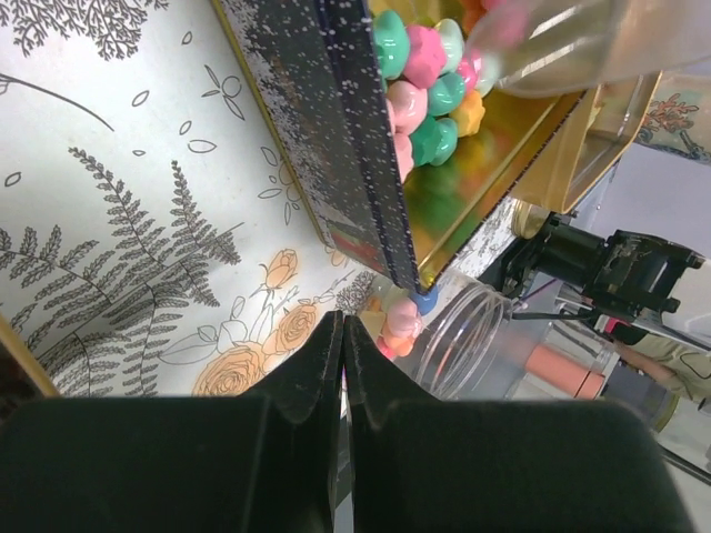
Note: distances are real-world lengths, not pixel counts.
The distance from the spot at (x=77, y=358) to the spot at (x=137, y=364) is 2.2 cm.
In the comparison between the spot at (x=544, y=258) and the spot at (x=77, y=358), the closer to the camera is the spot at (x=77, y=358).
The spot at (x=399, y=235) lies at a distance from the spot at (x=231, y=97) of about 7.0 cm.
